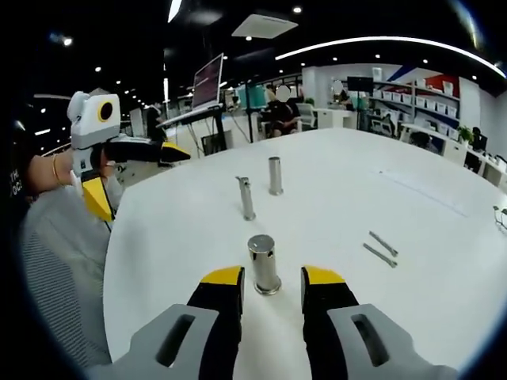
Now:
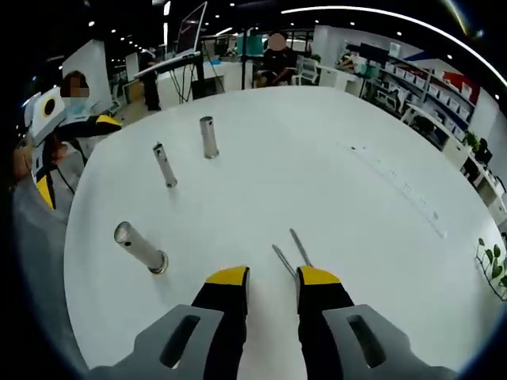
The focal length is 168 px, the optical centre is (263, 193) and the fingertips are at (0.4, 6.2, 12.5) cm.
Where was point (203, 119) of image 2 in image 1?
[271, 158]
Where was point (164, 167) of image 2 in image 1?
[246, 199]
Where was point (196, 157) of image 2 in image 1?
[261, 195]
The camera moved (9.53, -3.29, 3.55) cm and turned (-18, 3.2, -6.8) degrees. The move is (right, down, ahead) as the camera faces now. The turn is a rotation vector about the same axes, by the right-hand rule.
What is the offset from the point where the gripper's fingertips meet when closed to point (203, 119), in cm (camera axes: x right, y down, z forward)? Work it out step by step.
Match in image 1: (271, 158)
Lens distortion: too large to triangulate
Depth ≈ 21.1 cm
Right of the camera ≈ -8.6 cm
Down from the camera ≈ -10.6 cm
Offset = (right, down, depth) - fingertips = (-8.6, -10.6, 21.1) - (0.4, 6.2, 12.5) = (-9.0, -16.8, 8.6) cm
Between the fingers? no
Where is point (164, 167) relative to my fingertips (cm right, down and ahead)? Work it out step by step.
Match in image 1: (246, 199)
Lens distortion: too large to triangulate
Depth ≈ 18.6 cm
Right of the camera ≈ -12.8 cm
Down from the camera ≈ -3.3 cm
Offset = (right, down, depth) - fingertips = (-12.8, -3.3, 18.6) - (0.4, 6.2, 12.5) = (-13.2, -9.5, 6.1) cm
Between the fingers? no
